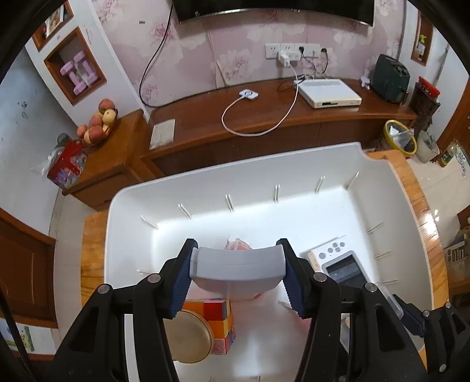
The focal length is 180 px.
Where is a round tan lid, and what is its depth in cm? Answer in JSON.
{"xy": [187, 338], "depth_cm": 10.9}
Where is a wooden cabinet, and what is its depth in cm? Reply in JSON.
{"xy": [264, 111], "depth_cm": 74.1}
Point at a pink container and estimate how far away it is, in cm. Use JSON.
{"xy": [239, 245], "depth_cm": 19.3}
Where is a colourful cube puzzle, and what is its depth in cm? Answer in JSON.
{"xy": [220, 317], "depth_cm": 13.0}
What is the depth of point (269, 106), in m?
0.756
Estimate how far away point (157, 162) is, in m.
0.797
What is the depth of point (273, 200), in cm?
22.9
